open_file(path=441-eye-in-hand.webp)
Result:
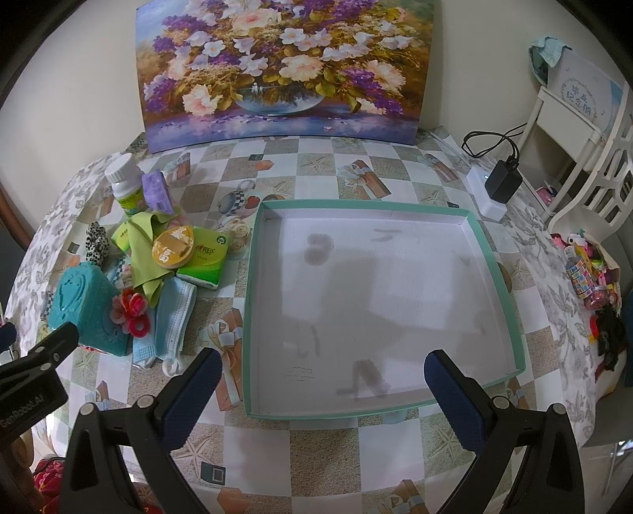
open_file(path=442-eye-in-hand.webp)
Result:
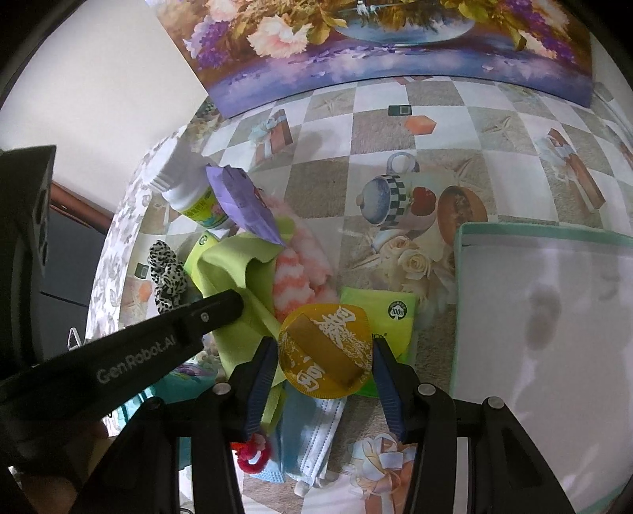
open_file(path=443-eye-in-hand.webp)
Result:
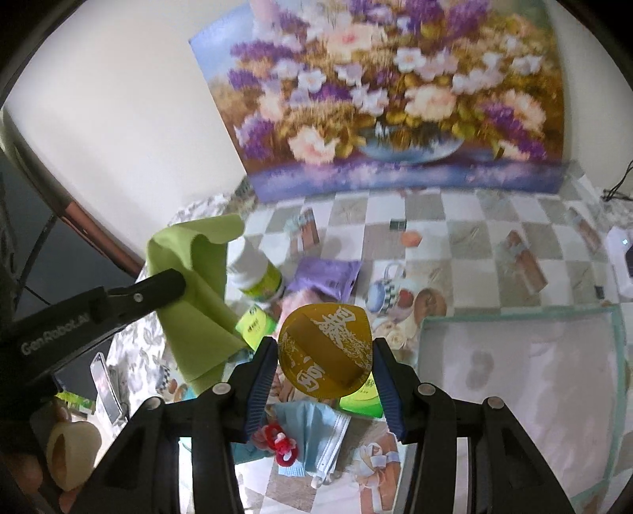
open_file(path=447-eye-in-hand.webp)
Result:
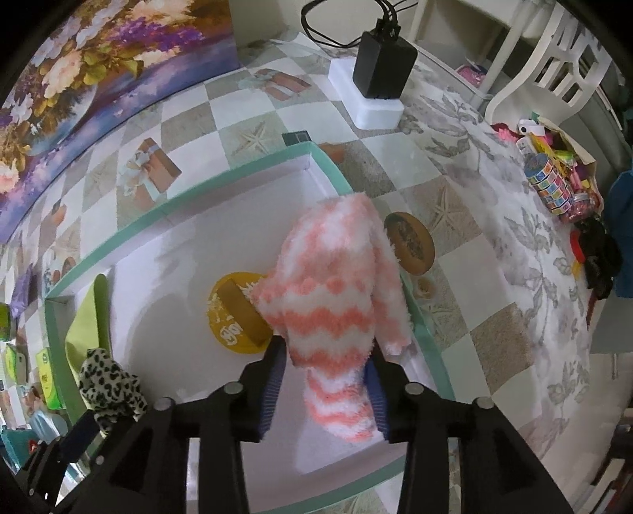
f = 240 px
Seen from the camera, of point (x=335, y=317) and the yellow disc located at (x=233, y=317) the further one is the yellow disc located at (x=233, y=317).
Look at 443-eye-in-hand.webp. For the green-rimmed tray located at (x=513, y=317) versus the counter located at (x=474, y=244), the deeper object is the counter.
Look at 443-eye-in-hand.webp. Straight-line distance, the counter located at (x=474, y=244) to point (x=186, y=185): 74.0 cm.
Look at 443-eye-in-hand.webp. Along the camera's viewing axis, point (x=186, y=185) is 61.6 cm out.
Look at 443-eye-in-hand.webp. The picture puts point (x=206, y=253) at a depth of 14.3 cm.
